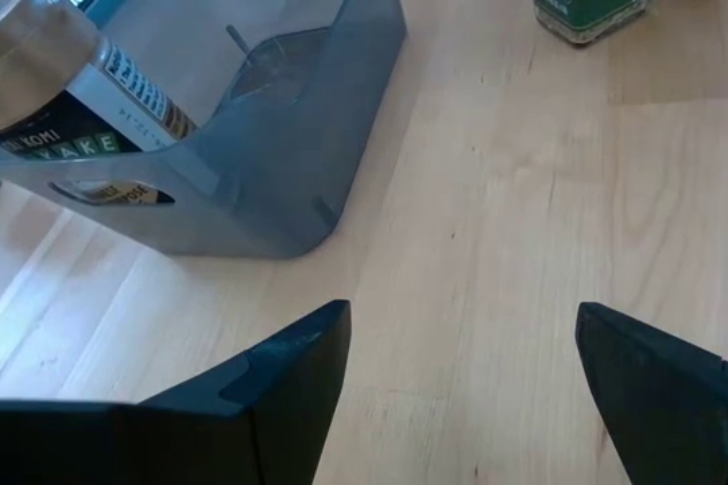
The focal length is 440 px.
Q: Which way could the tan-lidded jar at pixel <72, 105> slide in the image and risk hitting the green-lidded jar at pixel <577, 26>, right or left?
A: Right.
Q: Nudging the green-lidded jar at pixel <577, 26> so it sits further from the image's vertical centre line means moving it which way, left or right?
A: Right.
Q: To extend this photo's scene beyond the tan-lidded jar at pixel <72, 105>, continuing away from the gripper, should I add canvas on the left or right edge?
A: Left.
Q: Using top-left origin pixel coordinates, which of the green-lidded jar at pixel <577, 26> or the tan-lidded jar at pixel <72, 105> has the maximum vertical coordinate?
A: The tan-lidded jar.
